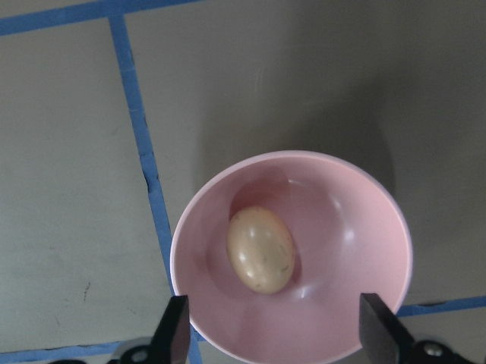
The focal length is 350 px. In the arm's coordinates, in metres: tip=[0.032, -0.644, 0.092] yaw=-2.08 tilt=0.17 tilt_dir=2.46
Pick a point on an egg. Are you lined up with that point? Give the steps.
Egg: at (260, 248)
Where the gripper would land: (268, 254)
Offset right in the picture: about -0.004 m
Offset up in the picture: about 0.003 m
Picture right, in the arm's axes = (cos(yaw), sin(yaw)) = (cos(-2.08), sin(-2.08)) = (-0.487, -0.873)
Picture up, in the arm's axes = (-sin(yaw), cos(yaw)) = (0.873, -0.487)
Move = offset right * picture right + offset up * picture up = -0.004 * (-0.487, -0.873) + 0.003 * (0.873, -0.487) = (0.005, 0.002) m
Goal = tip + move = (0.032, -0.644) + (0.005, 0.002) = (0.037, -0.642) m
Length of the move = sqrt(0.005^2 + 0.002^2) = 0.005 m
Lined up (within 0.02 m)? 0.005 < 0.02, so yes
